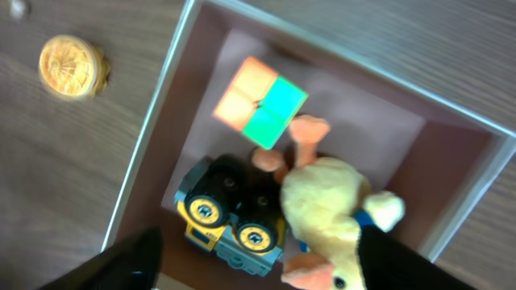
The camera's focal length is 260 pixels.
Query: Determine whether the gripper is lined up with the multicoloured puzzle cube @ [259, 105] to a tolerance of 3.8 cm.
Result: Yes
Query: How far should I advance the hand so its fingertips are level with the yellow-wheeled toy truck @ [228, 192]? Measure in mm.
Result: About 96 mm
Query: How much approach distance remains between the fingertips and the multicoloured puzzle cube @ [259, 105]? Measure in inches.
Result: About 4.4 in
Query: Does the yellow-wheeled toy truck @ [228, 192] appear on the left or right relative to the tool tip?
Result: Left
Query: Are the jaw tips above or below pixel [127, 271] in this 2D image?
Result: Above
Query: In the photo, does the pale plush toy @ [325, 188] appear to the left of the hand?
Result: No
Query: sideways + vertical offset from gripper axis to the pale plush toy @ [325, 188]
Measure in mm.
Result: Right: 50 mm and down: 36 mm
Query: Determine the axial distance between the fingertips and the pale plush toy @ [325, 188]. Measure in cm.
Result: About 8.7 cm
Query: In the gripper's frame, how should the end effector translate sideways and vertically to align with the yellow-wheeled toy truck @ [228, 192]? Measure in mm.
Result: Left: 21 mm and down: 47 mm
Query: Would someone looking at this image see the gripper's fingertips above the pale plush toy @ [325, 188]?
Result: No
